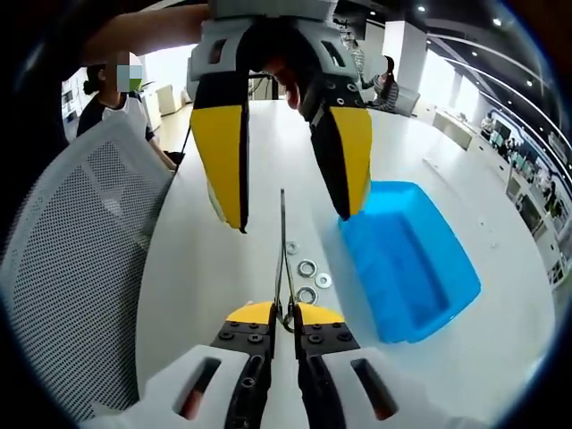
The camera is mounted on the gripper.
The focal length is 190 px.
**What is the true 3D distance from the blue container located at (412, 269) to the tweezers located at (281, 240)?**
approximately 15.7cm

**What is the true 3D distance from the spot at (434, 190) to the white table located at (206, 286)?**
approximately 42.1cm

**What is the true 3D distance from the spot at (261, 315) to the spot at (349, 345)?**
approximately 4.8cm

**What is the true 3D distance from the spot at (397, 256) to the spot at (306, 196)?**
approximately 14.2cm

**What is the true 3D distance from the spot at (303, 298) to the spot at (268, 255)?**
approximately 5.8cm

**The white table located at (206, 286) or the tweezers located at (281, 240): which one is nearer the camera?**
the white table

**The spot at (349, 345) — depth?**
approximately 6.1cm

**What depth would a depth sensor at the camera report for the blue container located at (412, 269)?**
approximately 18.0cm

